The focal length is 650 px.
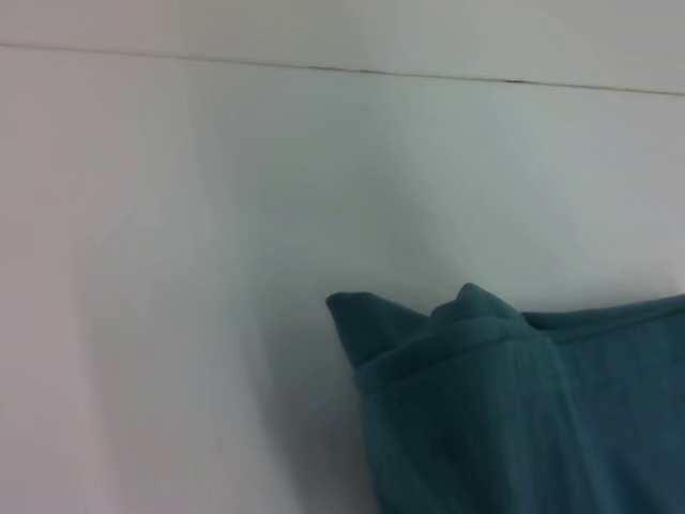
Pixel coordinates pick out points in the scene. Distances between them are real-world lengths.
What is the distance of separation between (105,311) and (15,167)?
0.062 metres

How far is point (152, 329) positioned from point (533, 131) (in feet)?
0.852

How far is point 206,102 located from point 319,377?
13.0cm

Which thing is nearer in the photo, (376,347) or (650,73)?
(376,347)

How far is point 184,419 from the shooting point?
221mm

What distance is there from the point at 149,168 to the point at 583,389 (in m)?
0.214

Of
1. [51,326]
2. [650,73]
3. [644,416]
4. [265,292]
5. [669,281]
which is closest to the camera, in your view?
[51,326]

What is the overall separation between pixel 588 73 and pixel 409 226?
22.2 centimetres

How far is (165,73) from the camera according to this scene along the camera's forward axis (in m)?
0.284

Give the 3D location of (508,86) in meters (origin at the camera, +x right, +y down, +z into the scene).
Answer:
(0.105, -0.106, 0.396)

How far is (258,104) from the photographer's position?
30.0 cm

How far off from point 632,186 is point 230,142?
0.259 metres

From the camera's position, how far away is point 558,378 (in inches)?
11.35

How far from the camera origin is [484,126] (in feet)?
1.207

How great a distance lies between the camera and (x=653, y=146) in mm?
440

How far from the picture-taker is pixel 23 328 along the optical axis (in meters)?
0.211

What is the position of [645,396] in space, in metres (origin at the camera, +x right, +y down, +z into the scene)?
(0.150, 0.066, 0.318)

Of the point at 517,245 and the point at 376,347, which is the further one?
the point at 517,245

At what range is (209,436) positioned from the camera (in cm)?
22.2

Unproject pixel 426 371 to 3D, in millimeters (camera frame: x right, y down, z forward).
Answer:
(35, 42, 250)

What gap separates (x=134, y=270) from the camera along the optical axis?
237 millimetres

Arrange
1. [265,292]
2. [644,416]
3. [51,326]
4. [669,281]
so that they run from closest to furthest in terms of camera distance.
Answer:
[51,326]
[265,292]
[644,416]
[669,281]

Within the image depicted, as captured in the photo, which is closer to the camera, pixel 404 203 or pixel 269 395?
pixel 269 395
